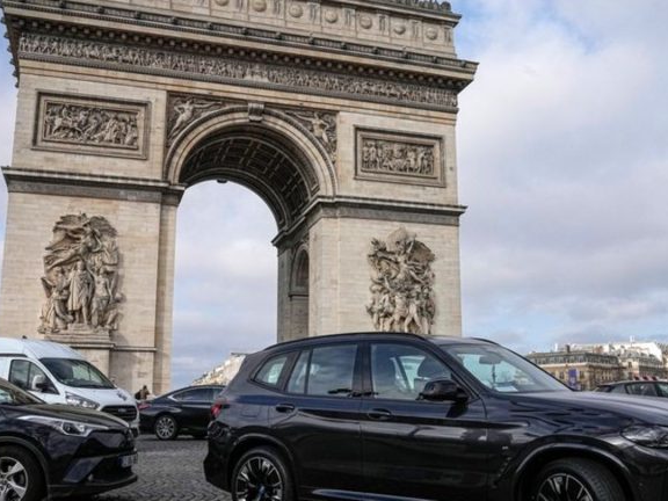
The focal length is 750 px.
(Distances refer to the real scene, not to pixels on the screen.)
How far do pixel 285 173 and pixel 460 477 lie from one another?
24.1 meters

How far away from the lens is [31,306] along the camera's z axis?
21.5 meters

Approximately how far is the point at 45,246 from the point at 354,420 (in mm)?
18462

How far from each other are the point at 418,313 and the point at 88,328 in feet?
34.8

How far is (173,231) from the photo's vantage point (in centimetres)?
2411

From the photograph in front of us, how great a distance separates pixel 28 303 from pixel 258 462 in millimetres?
17252

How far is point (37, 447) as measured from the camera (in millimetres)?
6591

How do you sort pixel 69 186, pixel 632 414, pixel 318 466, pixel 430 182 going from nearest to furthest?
pixel 632 414 < pixel 318 466 < pixel 69 186 < pixel 430 182

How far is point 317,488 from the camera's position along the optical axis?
19.5ft

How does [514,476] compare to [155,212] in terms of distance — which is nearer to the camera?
[514,476]

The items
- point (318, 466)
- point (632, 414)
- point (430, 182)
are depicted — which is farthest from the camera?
point (430, 182)

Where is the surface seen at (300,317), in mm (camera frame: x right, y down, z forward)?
(-1322, 2662, 30049)

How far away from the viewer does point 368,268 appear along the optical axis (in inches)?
1005

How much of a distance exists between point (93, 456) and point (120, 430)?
495 mm

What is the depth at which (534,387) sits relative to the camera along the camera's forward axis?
18.6ft

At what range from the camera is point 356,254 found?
25426mm

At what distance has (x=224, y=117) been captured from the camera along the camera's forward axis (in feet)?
82.7

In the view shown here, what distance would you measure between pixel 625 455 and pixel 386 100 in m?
23.4

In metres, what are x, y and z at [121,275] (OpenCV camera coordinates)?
(-6.49, 0.76, 22.76)

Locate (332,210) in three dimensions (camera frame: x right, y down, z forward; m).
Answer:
(-0.06, -1.36, 25.63)

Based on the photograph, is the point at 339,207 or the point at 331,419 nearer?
the point at 331,419

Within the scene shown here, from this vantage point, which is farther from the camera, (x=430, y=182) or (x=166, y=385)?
(x=430, y=182)

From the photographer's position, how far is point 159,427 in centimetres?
1751
